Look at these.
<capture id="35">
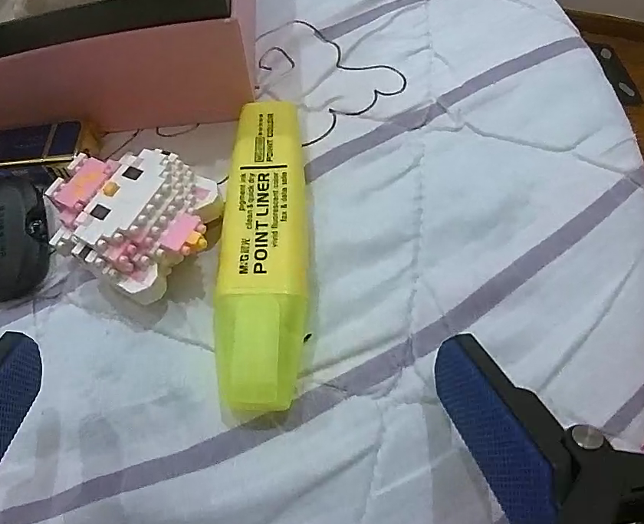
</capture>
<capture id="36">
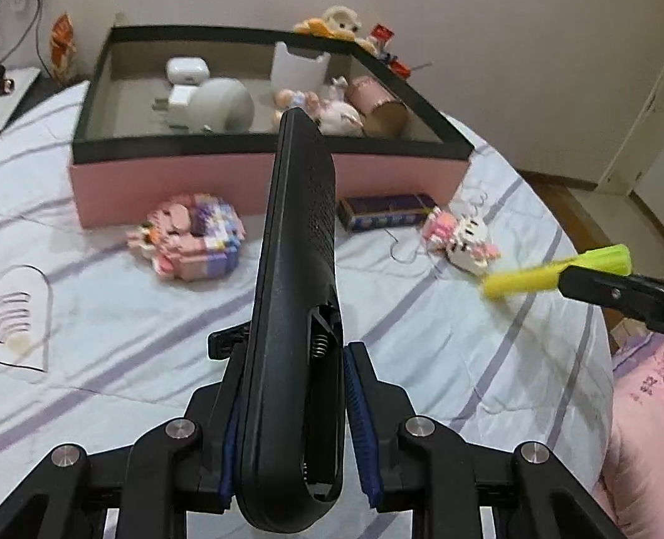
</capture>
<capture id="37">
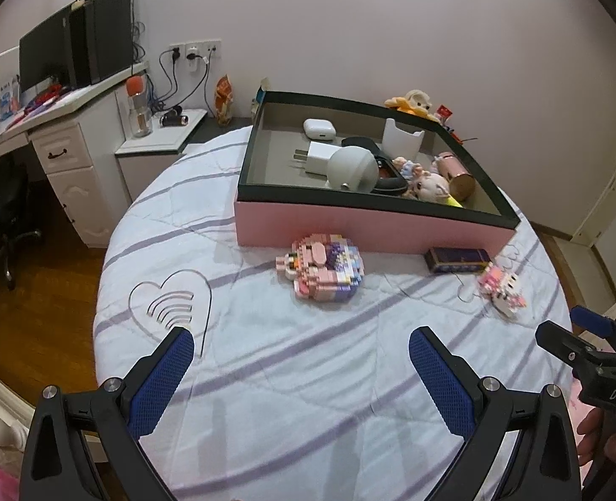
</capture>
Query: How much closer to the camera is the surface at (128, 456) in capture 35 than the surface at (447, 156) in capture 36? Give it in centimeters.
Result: 16cm
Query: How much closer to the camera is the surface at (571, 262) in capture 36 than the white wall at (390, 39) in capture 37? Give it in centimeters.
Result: 62cm
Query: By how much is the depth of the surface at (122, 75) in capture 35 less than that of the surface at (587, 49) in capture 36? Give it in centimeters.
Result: 136cm
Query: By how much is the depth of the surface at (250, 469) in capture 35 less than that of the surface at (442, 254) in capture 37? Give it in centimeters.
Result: 11cm
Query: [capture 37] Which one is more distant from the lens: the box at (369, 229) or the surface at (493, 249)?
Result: the surface at (493, 249)
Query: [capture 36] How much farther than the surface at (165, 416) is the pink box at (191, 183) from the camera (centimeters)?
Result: 6cm
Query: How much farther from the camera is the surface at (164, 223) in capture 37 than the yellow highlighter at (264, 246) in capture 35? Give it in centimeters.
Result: 8cm
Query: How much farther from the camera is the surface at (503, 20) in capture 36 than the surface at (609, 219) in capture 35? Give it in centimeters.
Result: 113cm
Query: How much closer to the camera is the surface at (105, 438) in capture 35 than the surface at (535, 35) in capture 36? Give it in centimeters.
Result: 125cm
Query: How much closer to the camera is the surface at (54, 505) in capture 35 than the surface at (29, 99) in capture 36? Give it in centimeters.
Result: 64cm
